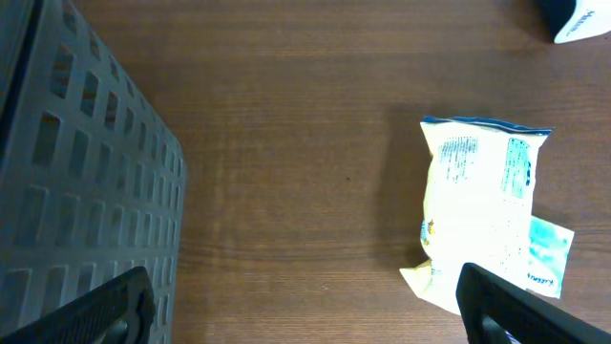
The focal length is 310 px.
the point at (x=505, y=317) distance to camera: 7.3 centimetres
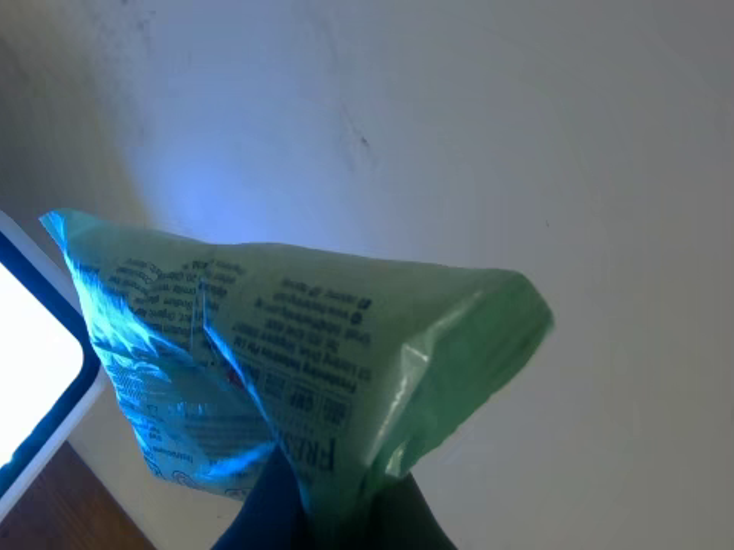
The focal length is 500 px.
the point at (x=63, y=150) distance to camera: 18.8 centimetres
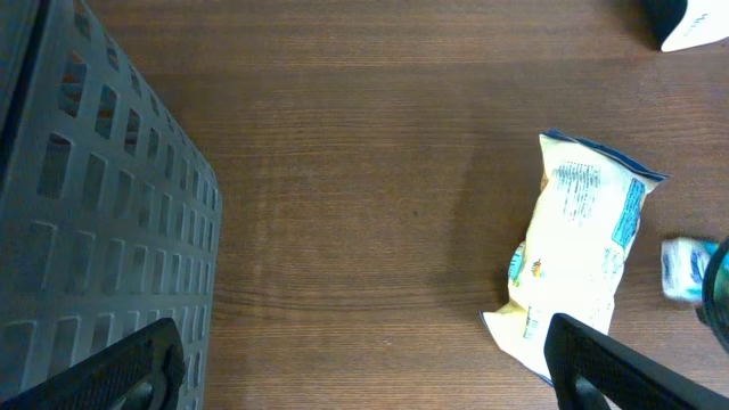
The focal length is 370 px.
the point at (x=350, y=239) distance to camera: 37.9 centimetres
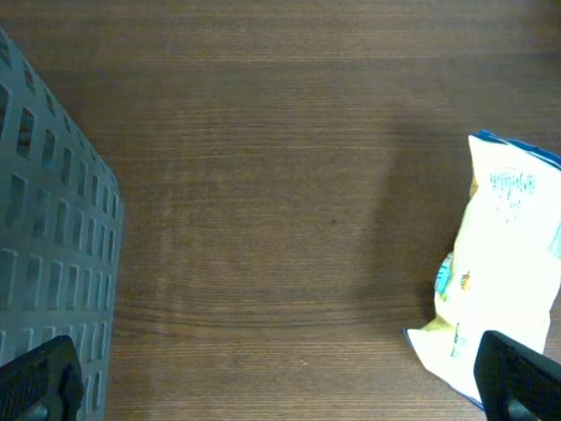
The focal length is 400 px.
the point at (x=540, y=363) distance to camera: 7.7 centimetres
